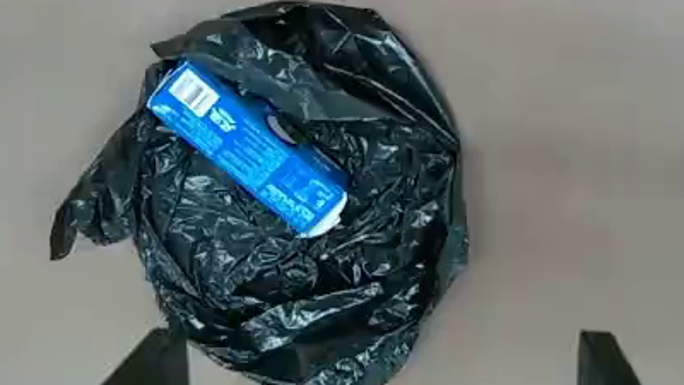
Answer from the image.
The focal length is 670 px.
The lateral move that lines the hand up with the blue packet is 157 millimetres left.
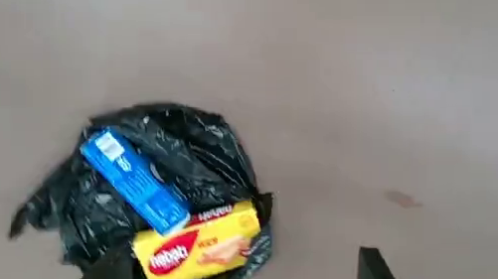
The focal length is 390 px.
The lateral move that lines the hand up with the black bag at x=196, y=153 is 106 millimetres left.
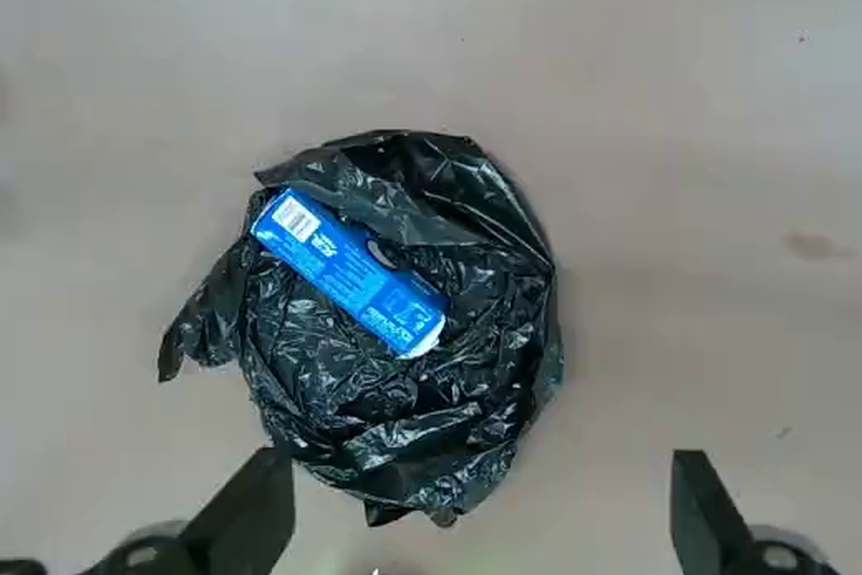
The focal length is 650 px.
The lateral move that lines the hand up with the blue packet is 155 millimetres left.
